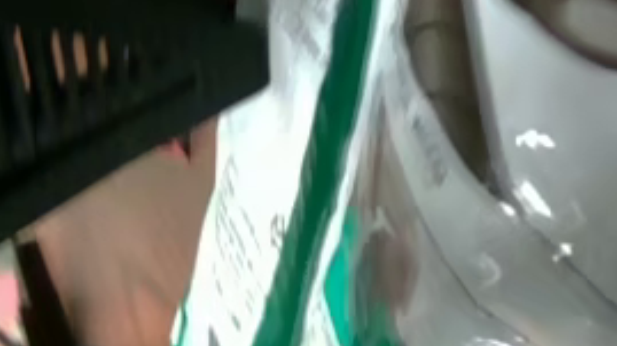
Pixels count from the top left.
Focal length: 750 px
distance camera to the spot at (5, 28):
0.127 m
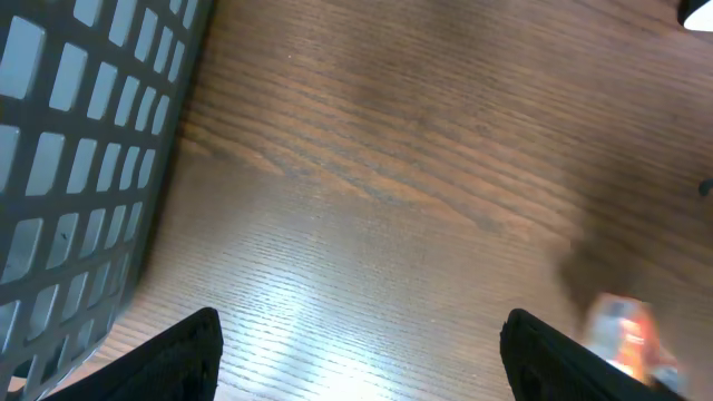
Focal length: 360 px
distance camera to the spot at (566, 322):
0.299 m
